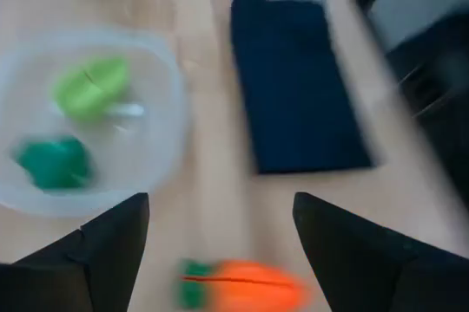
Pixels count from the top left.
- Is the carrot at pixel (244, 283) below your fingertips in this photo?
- Yes.
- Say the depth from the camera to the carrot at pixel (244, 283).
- The depth is 7.3 in.
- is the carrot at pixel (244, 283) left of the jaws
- No
